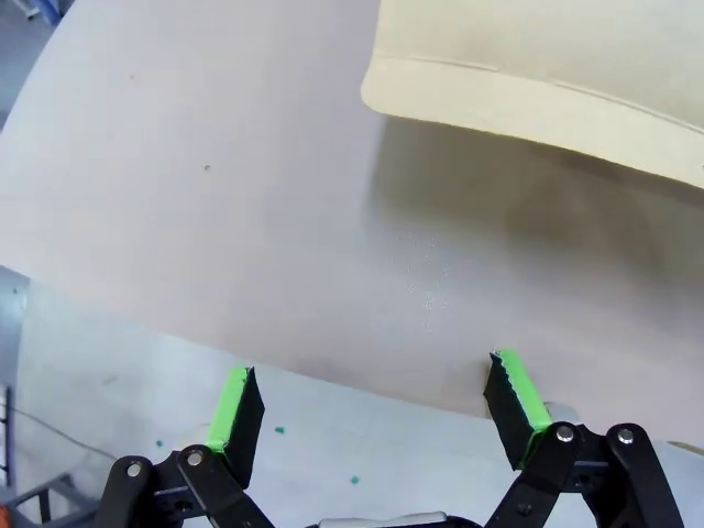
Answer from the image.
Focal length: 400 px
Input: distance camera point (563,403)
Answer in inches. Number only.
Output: 5.3
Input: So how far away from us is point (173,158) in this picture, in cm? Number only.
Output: 17.8
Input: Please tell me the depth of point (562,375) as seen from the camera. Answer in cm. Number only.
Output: 13.7
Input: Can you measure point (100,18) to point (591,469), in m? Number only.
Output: 0.377
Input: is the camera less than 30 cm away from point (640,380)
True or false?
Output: true
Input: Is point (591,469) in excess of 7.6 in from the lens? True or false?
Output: false
